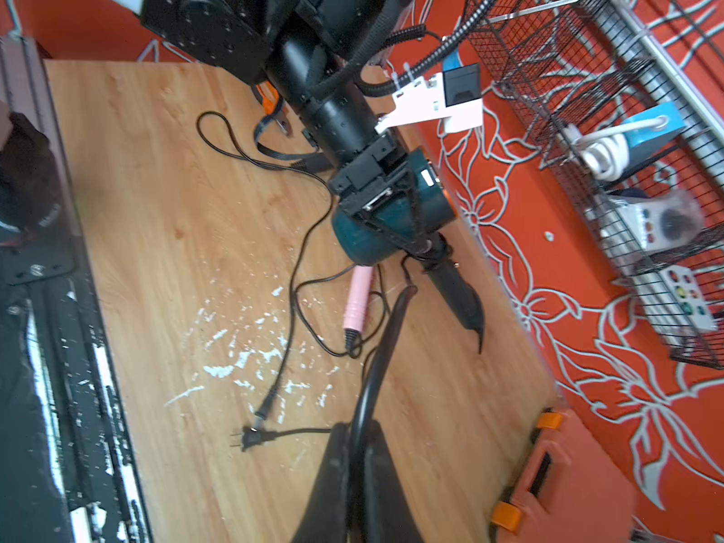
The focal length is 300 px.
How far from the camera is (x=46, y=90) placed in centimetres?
47.6

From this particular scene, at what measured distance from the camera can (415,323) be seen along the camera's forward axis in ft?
1.925

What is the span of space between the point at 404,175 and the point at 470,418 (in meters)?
0.471

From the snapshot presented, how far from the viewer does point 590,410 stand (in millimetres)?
652

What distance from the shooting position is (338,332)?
1.711 feet

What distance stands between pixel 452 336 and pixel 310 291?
0.294m

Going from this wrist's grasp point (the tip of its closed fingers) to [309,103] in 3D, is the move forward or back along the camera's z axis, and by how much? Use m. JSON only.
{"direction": "forward", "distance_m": 0.156}

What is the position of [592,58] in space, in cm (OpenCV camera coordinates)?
(36.7, -31.7, 48.4)

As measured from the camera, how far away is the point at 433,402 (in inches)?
21.41

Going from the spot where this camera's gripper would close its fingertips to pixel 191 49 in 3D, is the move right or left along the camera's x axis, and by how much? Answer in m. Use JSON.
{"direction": "left", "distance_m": 0.128}

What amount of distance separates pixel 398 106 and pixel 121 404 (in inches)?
18.25

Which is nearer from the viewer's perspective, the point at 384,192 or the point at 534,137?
the point at 384,192

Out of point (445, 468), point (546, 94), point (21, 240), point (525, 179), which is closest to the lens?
point (21, 240)

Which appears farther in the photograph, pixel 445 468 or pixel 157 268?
pixel 445 468

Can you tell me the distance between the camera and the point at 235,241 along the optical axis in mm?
508

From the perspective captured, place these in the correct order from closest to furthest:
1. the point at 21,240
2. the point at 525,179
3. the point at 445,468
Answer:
1. the point at 21,240
2. the point at 445,468
3. the point at 525,179

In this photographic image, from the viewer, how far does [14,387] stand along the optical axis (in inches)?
13.67

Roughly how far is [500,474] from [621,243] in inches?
15.95

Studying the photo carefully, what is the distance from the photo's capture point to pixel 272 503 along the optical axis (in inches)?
15.96

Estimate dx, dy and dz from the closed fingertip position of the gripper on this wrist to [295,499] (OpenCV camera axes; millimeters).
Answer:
(-90, 239, 320)

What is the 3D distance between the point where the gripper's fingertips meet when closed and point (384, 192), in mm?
201

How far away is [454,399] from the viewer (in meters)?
0.561

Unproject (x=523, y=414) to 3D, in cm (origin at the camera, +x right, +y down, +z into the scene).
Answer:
(31.7, 26.1, 60.8)

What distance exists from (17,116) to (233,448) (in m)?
0.432

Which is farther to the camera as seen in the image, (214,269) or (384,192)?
(214,269)

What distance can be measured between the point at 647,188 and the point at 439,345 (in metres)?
0.399

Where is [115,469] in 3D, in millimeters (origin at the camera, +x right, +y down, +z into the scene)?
(-292, 219, 358)
